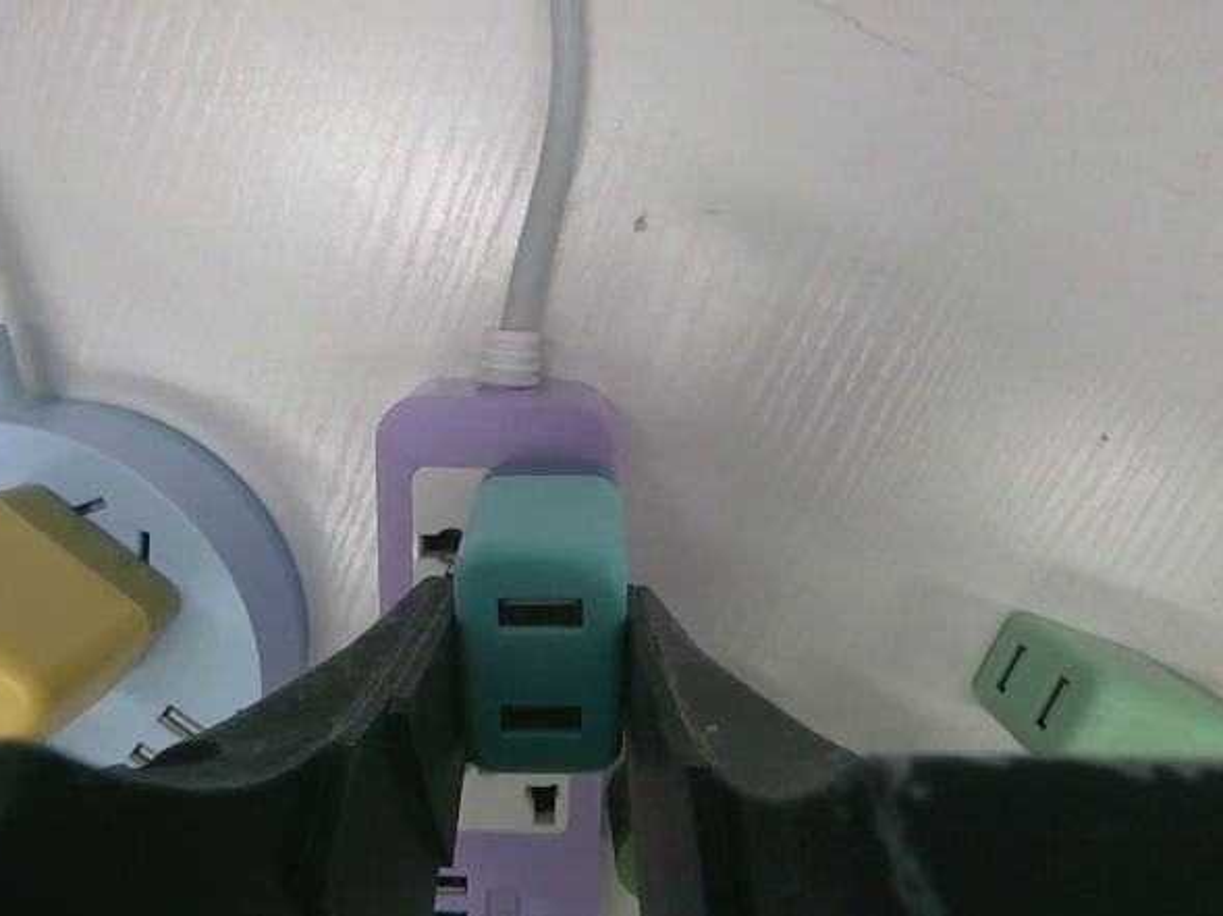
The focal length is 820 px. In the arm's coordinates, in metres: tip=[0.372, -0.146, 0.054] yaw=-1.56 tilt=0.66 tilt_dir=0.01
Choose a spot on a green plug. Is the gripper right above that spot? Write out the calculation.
Green plug: pixel (1070, 694)
Spot straight below the gripper: (548, 594)
Gap right in the image: about 0.110 m
Gap up in the image: about -0.027 m
Image right, in the arm's axes = (cos(yaw), sin(yaw)) = (cos(-1.56), sin(-1.56)) = (0.011, -1.000)
Image up, in the arm's axes = (-sin(yaw), cos(yaw)) = (1.000, 0.011)
Move = gap right * image right + gap up * image up = 0.110 * (0.011, -1.000) + (-0.027) * (1.000, 0.011) = (-0.026, -0.110) m
Goal = tip + move = (0.372, -0.146) + (-0.026, -0.110) = (0.346, -0.256) m
Length of the move = sqrt((-0.026)^2 + (-0.110)^2) = 0.113 m
Lined up (within 0.02 m)? 0.113 >= 0.02, so no
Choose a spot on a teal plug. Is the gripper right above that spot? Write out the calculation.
Teal plug: pixel (545, 561)
Spot straight below the gripper: (548, 594)
Gap right in the image: about 0.001 m
Gap up in the image: about 0.014 m
Image right, in the arm's axes = (cos(yaw), sin(yaw)) = (cos(-1.56), sin(-1.56)) = (0.011, -1.000)
Image up, in the arm's axes = (-sin(yaw), cos(yaw)) = (1.000, 0.011)
Move = gap right * image right + gap up * image up = 0.001 * (0.011, -1.000) + 0.014 * (1.000, 0.011) = (0.014, -0.001) m
Goal = tip + move = (0.372, -0.146) + (0.014, -0.001) = (0.386, -0.147) m
Length of the move = sqrt(0.014^2 + (-0.001)^2) = 0.014 m
Lined up (within 0.02 m)? 0.014 < 0.02, so yes
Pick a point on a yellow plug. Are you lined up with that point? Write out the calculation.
Yellow plug: pixel (32, 611)
Spot straight below the gripper: (548, 594)
Gap right in the image: about -0.089 m
Gap up in the image: about 0.001 m
Image right, in the arm's axes = (cos(yaw), sin(yaw)) = (cos(-1.56), sin(-1.56)) = (0.011, -1.000)
Image up, in the arm's axes = (-sin(yaw), cos(yaw)) = (1.000, 0.011)
Move = gap right * image right + gap up * image up = -0.089 * (0.011, -1.000) + 0.001 * (1.000, 0.011) = (0.000, 0.089) m
Goal = tip + move = (0.372, -0.146) + (0.000, 0.089) = (0.372, -0.057) m
Length of the move = sqrt(0.000^2 + 0.089^2) = 0.089 m
Lined up (within 0.02 m)? 0.089 >= 0.02, so no
